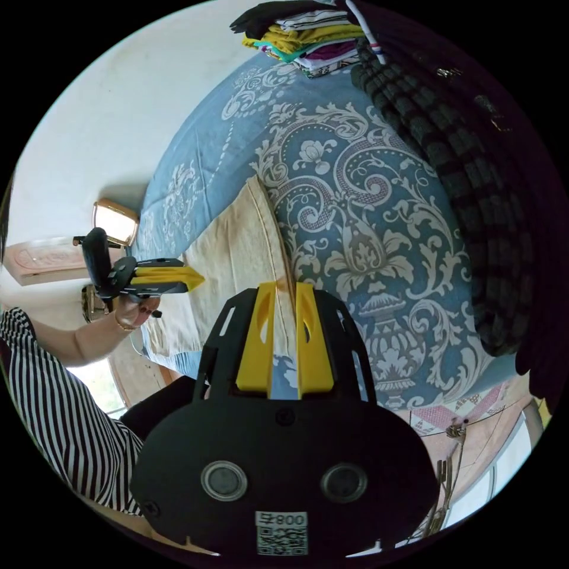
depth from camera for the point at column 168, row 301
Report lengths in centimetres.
~51.3 cm
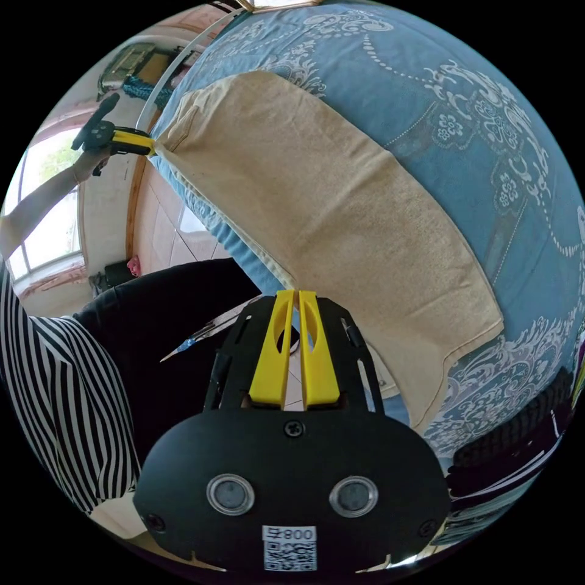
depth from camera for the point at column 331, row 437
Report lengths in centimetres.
~4.2 cm
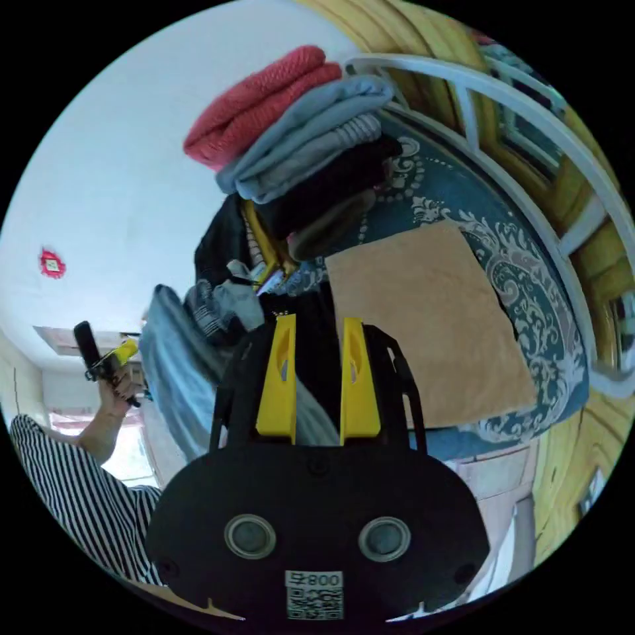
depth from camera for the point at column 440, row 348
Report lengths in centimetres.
~31.2 cm
